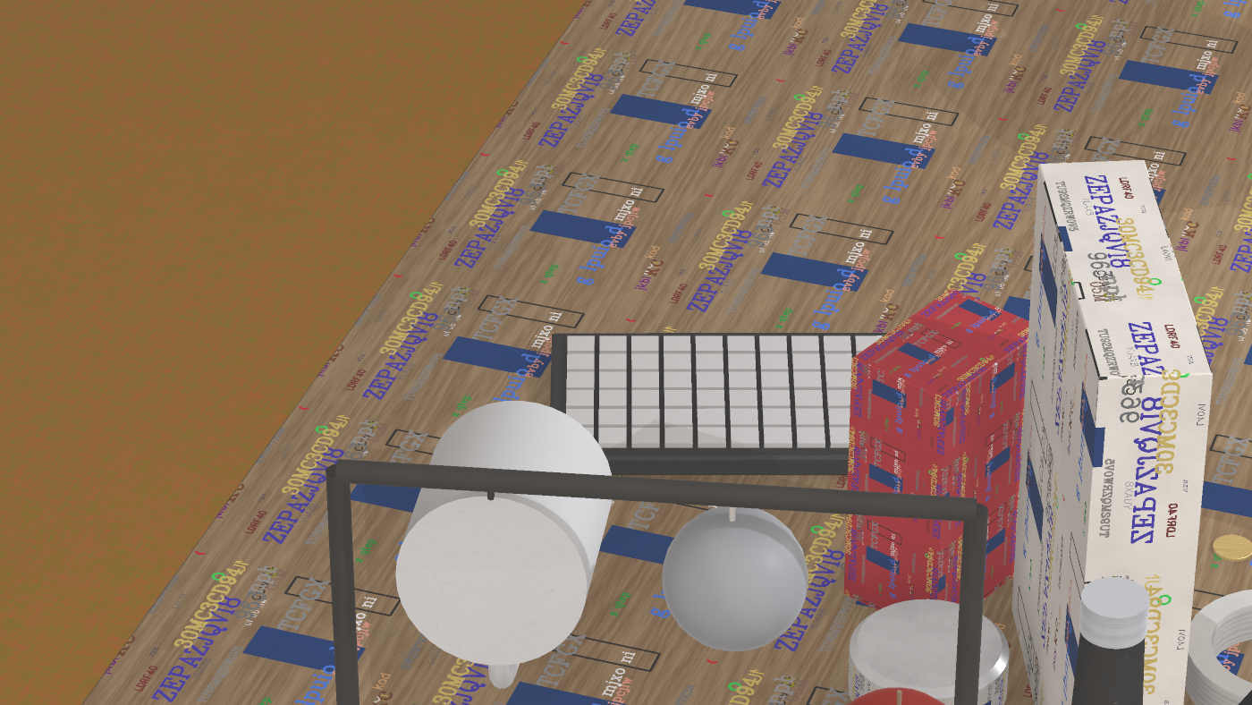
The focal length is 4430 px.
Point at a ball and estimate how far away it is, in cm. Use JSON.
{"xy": [734, 579], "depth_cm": 199.0}
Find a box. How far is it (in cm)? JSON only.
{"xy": [935, 442], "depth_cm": 234.9}
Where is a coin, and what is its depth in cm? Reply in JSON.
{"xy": [1232, 547], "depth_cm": 248.3}
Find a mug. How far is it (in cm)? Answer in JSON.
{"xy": [504, 546], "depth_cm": 202.2}
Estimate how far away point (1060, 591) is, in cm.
226.3
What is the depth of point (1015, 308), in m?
2.690
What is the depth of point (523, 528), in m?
2.017
